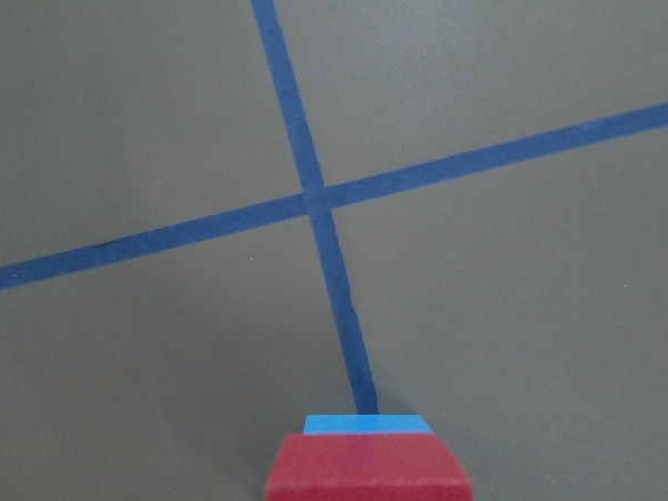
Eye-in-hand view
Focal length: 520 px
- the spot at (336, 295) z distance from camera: 23 cm
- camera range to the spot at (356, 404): 22 cm
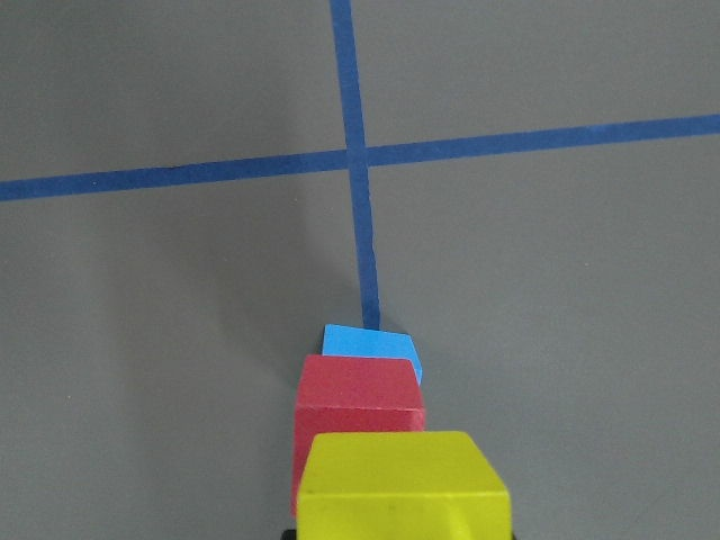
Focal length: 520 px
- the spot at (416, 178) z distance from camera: 27 cm
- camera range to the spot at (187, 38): 26 cm
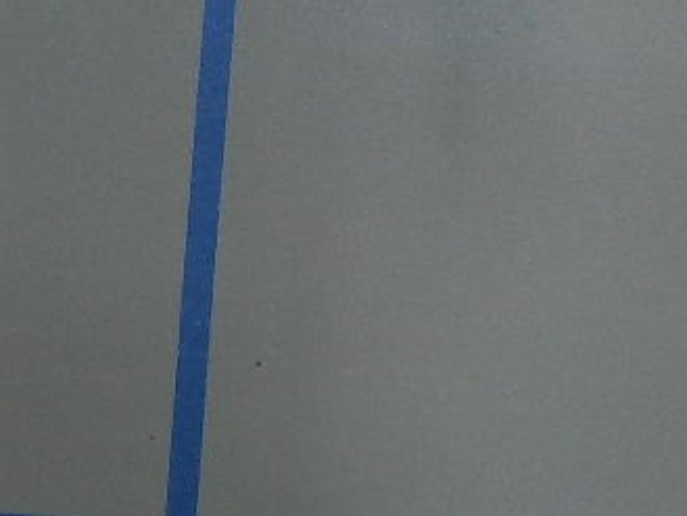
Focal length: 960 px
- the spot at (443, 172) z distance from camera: 31 cm
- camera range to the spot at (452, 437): 31 cm
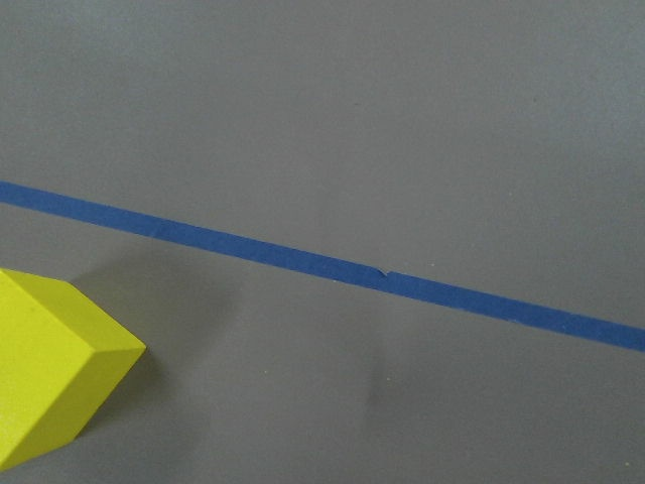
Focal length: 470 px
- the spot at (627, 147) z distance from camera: 22 cm
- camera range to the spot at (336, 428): 20 cm
